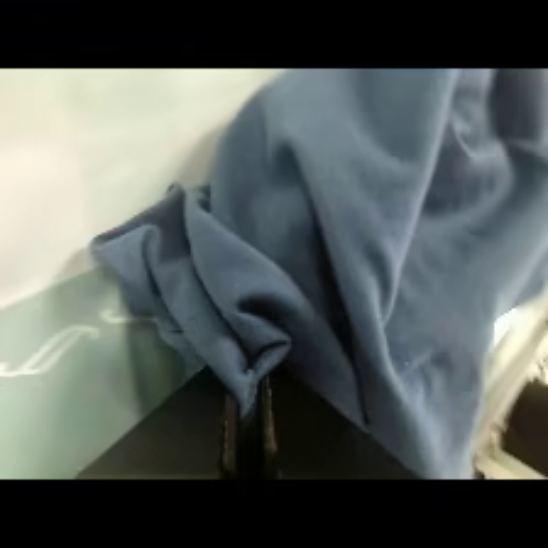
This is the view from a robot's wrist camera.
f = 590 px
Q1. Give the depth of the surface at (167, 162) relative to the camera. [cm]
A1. 19.2

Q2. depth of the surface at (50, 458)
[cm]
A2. 18.1

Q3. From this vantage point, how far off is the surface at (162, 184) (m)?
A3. 0.193

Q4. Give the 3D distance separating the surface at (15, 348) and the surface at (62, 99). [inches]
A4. 2.8

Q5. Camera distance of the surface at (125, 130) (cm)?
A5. 17.7

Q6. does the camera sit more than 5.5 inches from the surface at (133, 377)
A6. Yes

